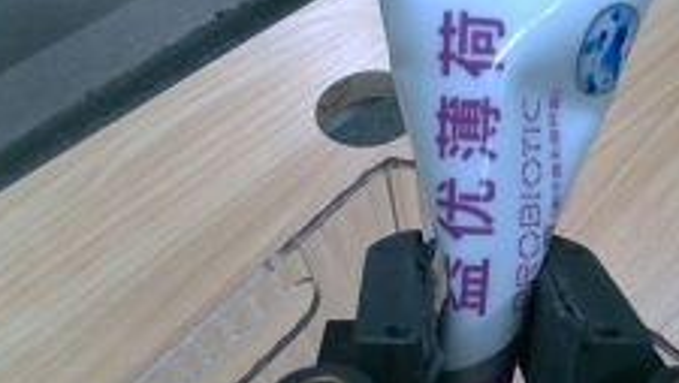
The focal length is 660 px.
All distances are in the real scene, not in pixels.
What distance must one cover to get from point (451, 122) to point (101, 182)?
10.01 inches

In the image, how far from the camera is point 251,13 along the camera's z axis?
1.416 m

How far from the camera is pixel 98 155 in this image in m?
0.315

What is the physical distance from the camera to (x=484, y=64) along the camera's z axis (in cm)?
7.6

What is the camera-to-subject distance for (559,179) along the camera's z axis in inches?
3.20

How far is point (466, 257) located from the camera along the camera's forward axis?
0.082 meters

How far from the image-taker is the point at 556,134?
7.9 centimetres

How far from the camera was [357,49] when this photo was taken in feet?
1.096

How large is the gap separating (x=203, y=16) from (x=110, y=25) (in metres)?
0.199

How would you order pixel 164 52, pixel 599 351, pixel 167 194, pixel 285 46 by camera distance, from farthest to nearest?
pixel 164 52, pixel 285 46, pixel 167 194, pixel 599 351

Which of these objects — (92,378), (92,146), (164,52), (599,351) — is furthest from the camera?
(164,52)

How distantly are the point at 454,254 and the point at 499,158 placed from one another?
0.014m

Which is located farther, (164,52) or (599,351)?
(164,52)

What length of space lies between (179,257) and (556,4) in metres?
0.219

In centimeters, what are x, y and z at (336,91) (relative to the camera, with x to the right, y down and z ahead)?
(0.0, -4.7, 31.8)

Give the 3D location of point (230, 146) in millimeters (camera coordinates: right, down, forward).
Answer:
(-48, -20, 305)

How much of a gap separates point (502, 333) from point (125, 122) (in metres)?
0.275

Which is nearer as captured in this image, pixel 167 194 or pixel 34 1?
pixel 167 194

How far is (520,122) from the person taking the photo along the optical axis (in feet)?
0.255

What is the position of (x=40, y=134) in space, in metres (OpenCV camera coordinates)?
(-0.544, -0.102, 1.277)

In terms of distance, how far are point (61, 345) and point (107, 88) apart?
3.791 ft

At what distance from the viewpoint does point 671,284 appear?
0.224 meters

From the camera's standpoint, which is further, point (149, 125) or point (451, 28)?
point (149, 125)
